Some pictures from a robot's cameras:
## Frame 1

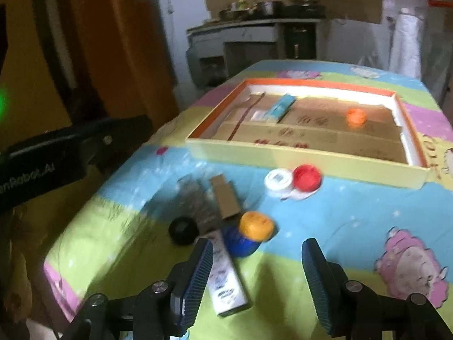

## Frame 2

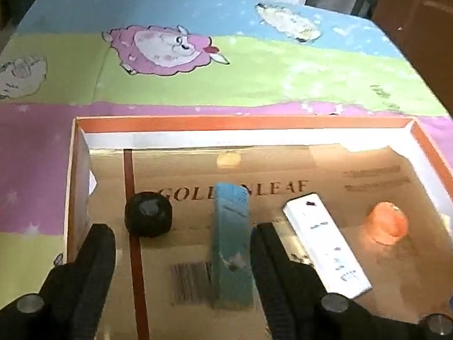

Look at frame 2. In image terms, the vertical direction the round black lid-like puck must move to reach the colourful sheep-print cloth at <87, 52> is up.
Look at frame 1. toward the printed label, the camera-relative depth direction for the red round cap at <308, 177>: closer
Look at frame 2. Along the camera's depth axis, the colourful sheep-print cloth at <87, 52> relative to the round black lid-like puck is farther.
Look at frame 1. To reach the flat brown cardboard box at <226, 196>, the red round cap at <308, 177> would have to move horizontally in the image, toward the left.
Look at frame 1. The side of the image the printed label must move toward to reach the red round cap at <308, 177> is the right.
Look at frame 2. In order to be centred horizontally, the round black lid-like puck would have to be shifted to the right.
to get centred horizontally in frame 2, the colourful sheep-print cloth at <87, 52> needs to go right.
